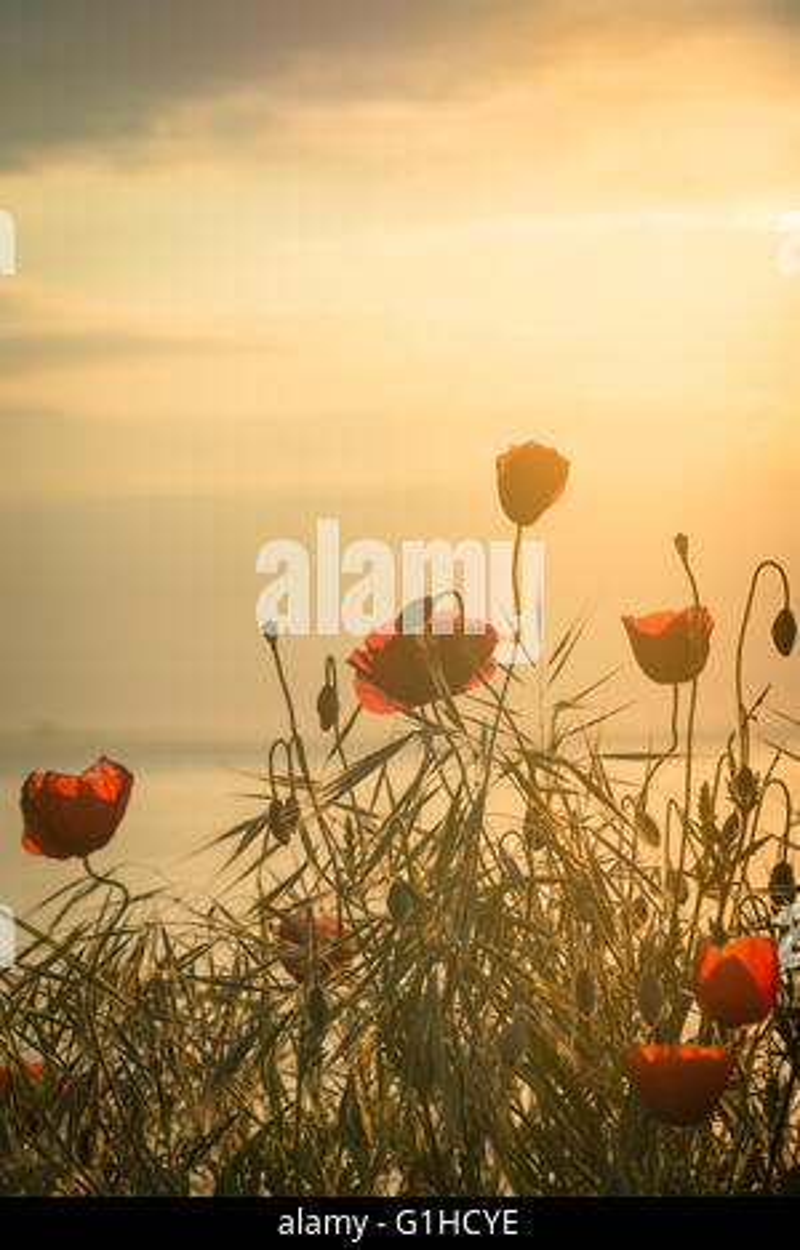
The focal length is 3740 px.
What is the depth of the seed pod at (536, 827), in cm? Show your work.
Opposite edges: (530, 807), (539, 850)
Real span ≈ 2.4 cm
Span in pixels = √((539 − 530)² + (850 − 807)²) = 44 px
Depth = focal length × real span / span in pixels = 3740 × 2.4 / 44 = 204.0 cm
